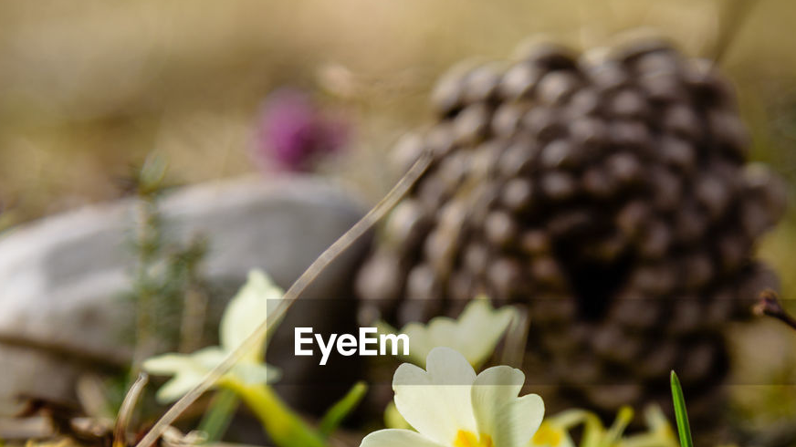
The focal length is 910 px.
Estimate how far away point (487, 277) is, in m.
0.22
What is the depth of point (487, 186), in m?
0.22
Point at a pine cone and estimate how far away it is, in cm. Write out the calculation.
Position in the image: (586, 219)
Edges: (413, 192), (768, 272)
Size in pixels = √((768 − 413)² + (272 − 192)²) = 364 px
Real size ≈ 8.9 cm
Depth = focal length × real size / size in pixels = 910 × 8.9 / 364 = 22.2 cm
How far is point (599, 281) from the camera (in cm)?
22.9
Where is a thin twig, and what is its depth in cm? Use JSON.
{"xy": [279, 309], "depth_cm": 15.2}
